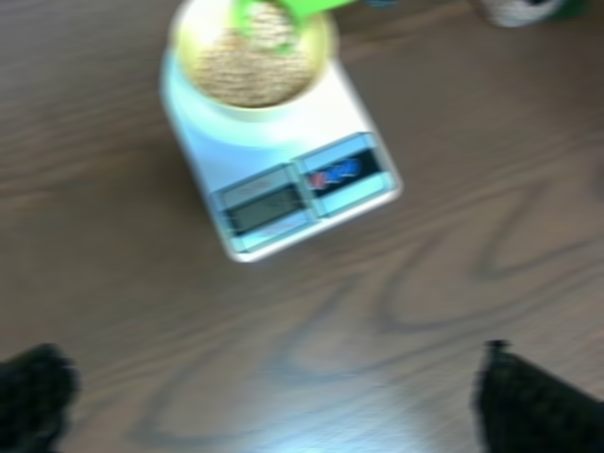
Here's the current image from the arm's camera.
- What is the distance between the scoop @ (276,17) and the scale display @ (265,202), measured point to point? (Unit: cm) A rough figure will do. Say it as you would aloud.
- fourteen centimetres
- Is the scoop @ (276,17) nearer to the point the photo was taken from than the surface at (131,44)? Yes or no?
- yes
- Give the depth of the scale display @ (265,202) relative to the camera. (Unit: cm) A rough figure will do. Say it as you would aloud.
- thirty-five centimetres
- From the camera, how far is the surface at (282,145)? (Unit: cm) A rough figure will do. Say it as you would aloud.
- thirty-six centimetres
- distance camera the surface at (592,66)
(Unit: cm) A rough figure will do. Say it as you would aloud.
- forty-three centimetres
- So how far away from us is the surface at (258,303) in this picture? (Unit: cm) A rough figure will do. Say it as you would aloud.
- thirty-five centimetres
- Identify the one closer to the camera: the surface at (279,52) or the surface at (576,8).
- the surface at (279,52)
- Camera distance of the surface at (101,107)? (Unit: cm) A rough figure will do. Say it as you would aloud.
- thirty-eight centimetres
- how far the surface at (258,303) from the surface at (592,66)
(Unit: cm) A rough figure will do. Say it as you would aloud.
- thirty-nine centimetres
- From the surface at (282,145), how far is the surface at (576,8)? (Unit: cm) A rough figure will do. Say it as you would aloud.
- thirty-four centimetres
